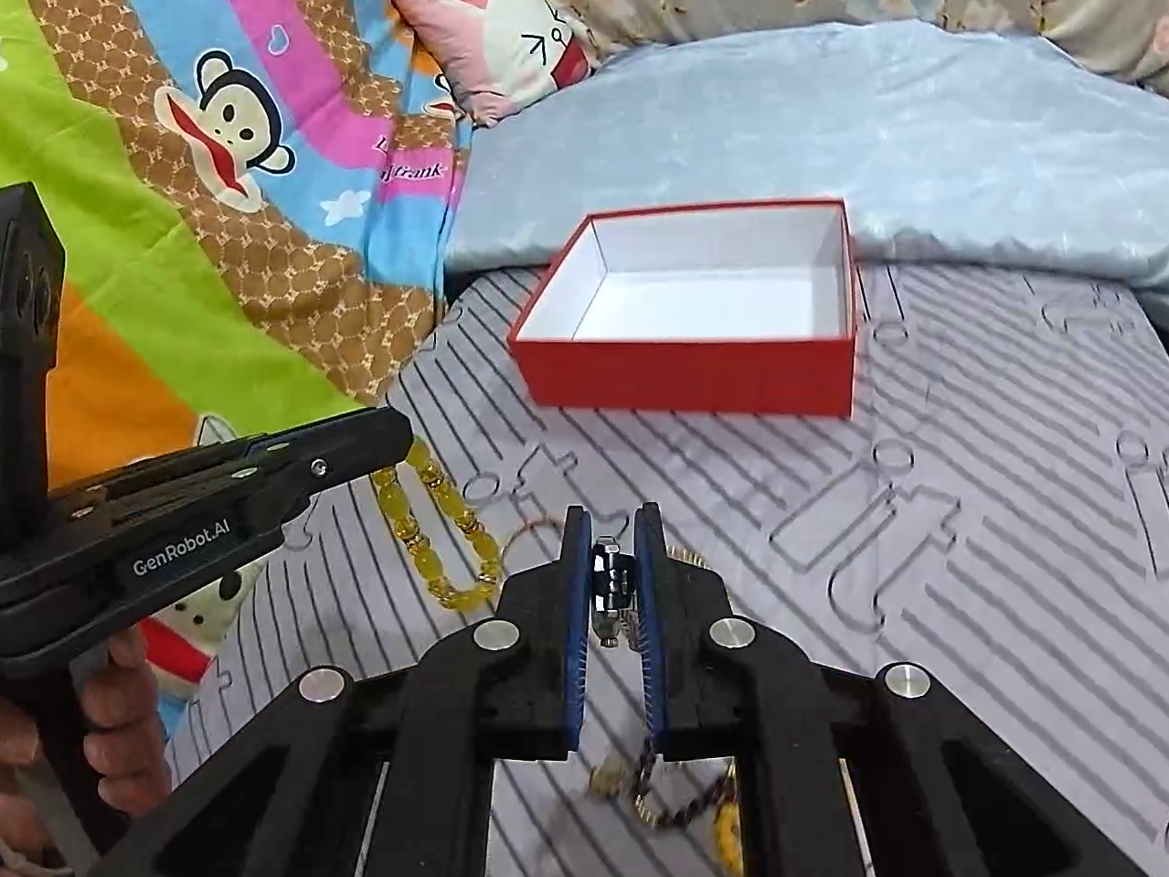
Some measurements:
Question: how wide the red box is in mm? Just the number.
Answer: 255

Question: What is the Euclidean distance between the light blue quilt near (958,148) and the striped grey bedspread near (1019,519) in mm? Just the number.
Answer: 467

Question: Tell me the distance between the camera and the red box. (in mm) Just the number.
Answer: 456

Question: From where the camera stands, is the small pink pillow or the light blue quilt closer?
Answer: light blue quilt

